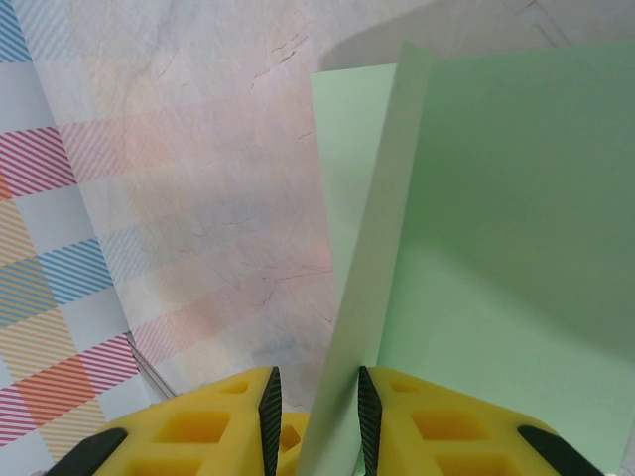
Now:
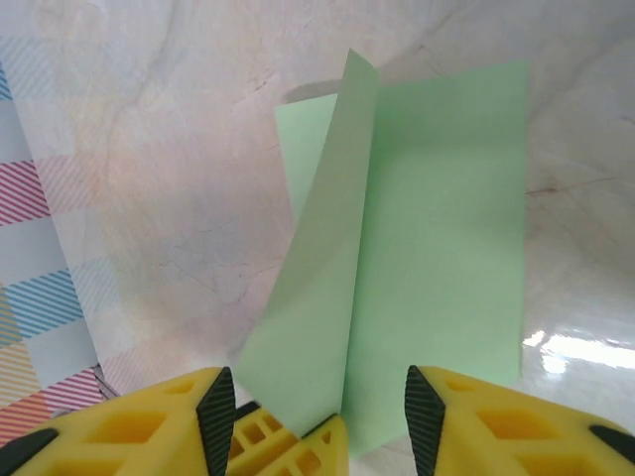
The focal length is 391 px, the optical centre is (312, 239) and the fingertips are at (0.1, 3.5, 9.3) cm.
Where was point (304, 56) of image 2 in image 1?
[345, 16]
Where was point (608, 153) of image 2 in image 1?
out of view
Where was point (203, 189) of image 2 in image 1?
[223, 178]
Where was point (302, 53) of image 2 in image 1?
[343, 11]
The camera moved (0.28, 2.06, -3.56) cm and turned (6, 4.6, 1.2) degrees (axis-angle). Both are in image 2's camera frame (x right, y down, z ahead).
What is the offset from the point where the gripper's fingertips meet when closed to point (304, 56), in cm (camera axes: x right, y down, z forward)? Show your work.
In image 1: (345, 16)
Lens distortion: small
Without the rotation = (345, 16) rotated by (-6, -4.6, -1.2) degrees = (309, 68)
Parallax in y = 68 - 56 = 12 px
Pixels from centre = 68 - 239 = -171 px
Depth = (focal length * move down - pixels from centre * move ahead) / parallax = (391 * 2.06 - (-171) * (-3.56)) / 12 = (805.46 - 608.76) / 12 = 196.7 / 12 = 16.4 cm
Right of the camera = (x - centre x) * depth / focal length = (304 - 312) * 16.4 / 391 = -0.3 cm
Down from the camera = (y - centre y) * depth / focal length = (56 - 239) * 16.4 / 391 = -7.7 cm
From the fingertips = (right, down, depth) - fingertips = (-0.3, -7.7, 16.4) - (0.1, 3.5, 9.3) = (-0.4, -11.2, 7.1) cm
Would the fingertips close on that exact spot? no
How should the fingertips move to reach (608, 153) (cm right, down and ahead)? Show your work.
In image 1: out of view, so can't triangulate
Depth ~ 9.6 cm
Right of the camera = (x - centre x) * depth / focal length = (608 - 312) * 9.6 / 391 = 7.3 cm
Down from the camera = (y - centre y) * depth / focal length = (153 - 239) * 9.6 / 391 = -2.1 cm
From the fingertips = (right, down, depth) - fingertips = (7.3, -2.1, 9.6) - (0.1, 3.5, 9.3) = (7.2, -5.6, 0.3) cm
Would the fingertips close on that exact spot? no
